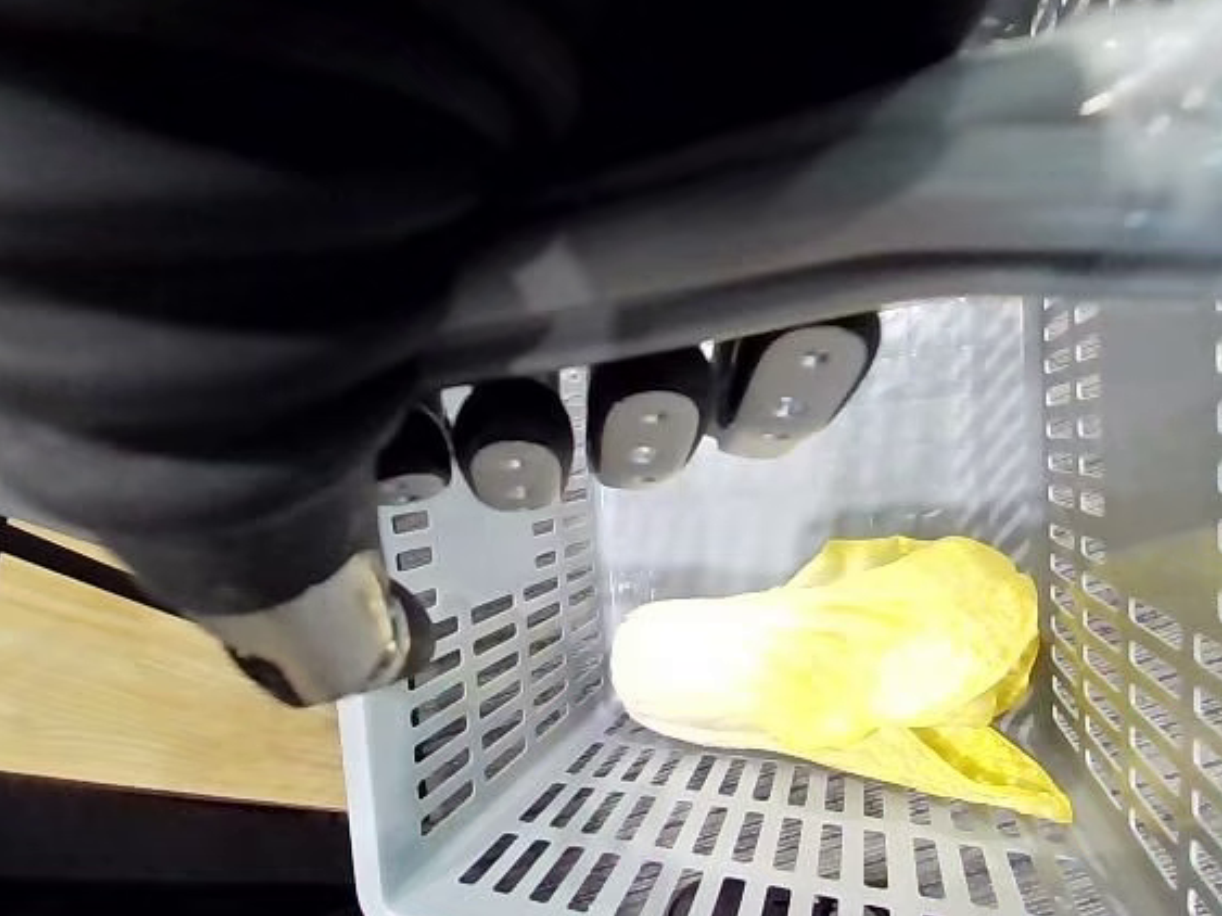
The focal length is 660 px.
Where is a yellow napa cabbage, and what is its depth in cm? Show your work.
Position in the image: (841, 647)
Endpoints: (834, 769), (884, 538)
Size in pixels = sqrt((884 - 834)^2 + (769 - 538)^2) = 236 px
Physical size: about 10.4 cm
Distance from the camera = focal length * physical size / size in pixels = 660 * 10.4 / 236 = 29.1 cm
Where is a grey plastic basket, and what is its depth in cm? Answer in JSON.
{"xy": [489, 656], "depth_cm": 29.4}
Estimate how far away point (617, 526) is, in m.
0.377
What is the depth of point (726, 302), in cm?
6.4
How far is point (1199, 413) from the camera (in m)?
0.162
